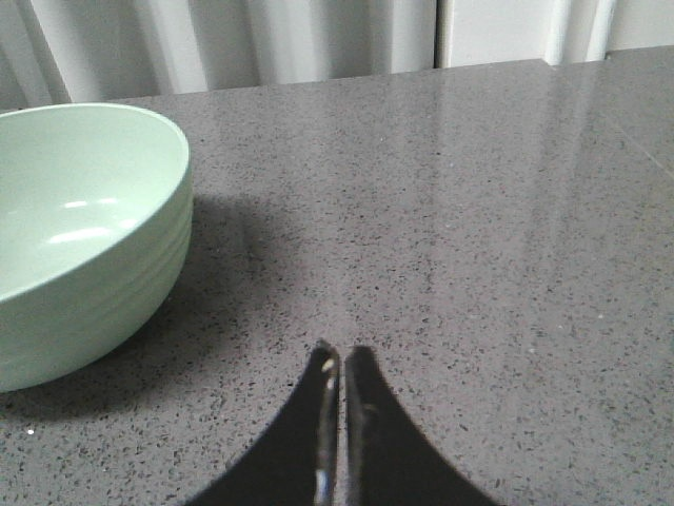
Query: How much distance separates the camera from point column 565, row 189?
1) 8.7 inches
2) 26.7 inches
3) 15.3 inches
Result: 3) 15.3 inches
Query: From where this photo was taken, how far away is point column 212, row 419?
1) 18.2 inches
2) 10.0 inches
Result: 2) 10.0 inches
Query: Find the distance between the bowl located at column 74, row 232 and the camera.
1) 14.0 inches
2) 9.2 inches
Result: 1) 14.0 inches
Query: I need to know which is nearer the camera, point column 330, row 74 or point column 115, row 194.
1) point column 115, row 194
2) point column 330, row 74
Result: 1) point column 115, row 194
